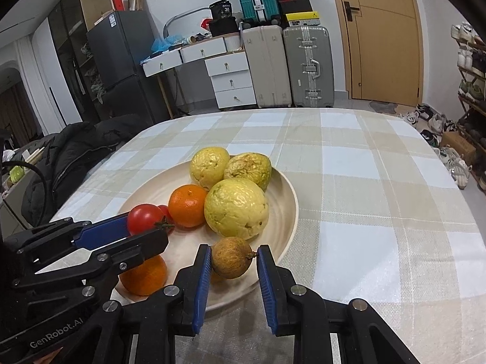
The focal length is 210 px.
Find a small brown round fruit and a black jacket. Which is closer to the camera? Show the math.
Small brown round fruit: at (232, 265), depth ~ 11.8 cm
Black jacket: at (69, 157), depth ~ 57.5 cm
Comparison: 11.8 < 57.5
Answer: small brown round fruit
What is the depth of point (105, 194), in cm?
33.2
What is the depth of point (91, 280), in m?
0.085
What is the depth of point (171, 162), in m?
0.369
